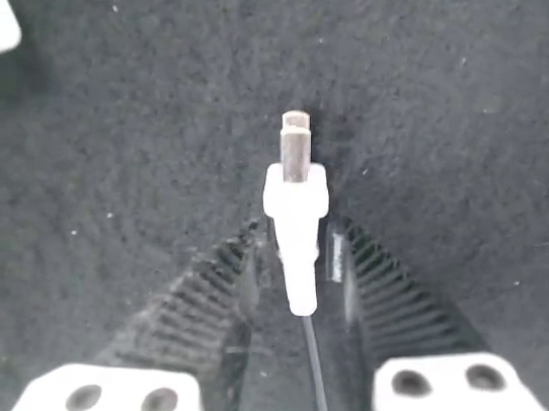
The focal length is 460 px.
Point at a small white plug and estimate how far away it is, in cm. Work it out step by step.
Location: (296, 190)
Edges: (266, 213), (326, 213)
Apparent size = 326 - 266 = 60 px
Real size ≈ 1.4 cm
Distance = focal length * real size / apparent size = 460 * 1.4 / 60 = 10.7 cm
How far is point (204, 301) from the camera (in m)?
0.090
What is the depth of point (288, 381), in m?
0.137
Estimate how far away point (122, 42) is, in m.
0.109
